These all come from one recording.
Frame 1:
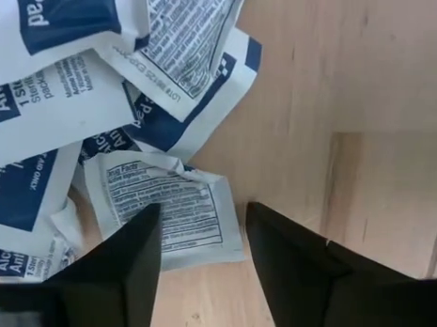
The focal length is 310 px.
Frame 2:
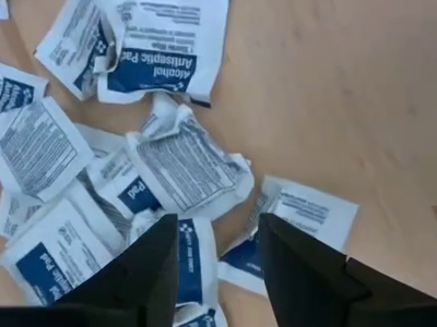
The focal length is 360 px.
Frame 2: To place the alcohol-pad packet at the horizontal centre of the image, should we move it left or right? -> Right.
